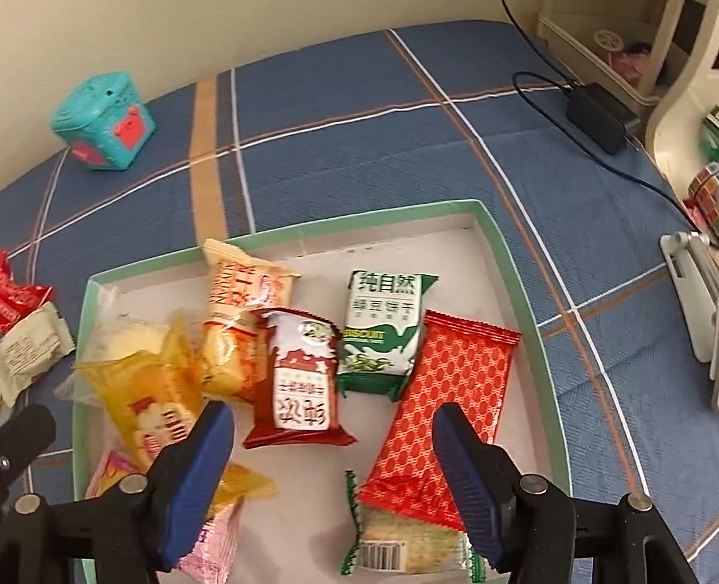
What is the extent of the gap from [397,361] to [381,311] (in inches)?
1.22

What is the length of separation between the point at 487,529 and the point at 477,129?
0.32 meters

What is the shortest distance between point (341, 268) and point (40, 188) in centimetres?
39.8

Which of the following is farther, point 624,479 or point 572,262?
point 572,262

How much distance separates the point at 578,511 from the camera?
6.8 cm

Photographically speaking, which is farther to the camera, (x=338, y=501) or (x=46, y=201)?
(x=46, y=201)

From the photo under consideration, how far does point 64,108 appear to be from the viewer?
271 mm

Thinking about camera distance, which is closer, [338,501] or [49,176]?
[338,501]

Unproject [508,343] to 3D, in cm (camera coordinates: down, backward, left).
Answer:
(3.0, -22.0, -8.9)

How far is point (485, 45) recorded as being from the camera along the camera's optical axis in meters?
0.39

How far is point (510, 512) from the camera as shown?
0.07 metres

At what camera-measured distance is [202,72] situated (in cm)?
40.1

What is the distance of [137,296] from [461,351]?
0.23 meters

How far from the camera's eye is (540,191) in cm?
28.3

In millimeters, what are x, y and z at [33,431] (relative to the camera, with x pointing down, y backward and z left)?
(55, -105, 128)

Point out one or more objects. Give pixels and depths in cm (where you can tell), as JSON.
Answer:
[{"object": "red patterned pack", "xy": [443, 391], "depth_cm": 20.3}, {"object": "stand", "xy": [692, 300]}, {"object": "green biscuit pack", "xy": [383, 328], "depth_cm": 21.3}, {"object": "teal cube box", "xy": [105, 123], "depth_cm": 28.3}, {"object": "dark red pack", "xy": [301, 385], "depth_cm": 19.5}, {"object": "yellow packet", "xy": [146, 397], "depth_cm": 15.4}]

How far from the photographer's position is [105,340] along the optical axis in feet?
0.65

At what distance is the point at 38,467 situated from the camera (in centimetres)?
20.8
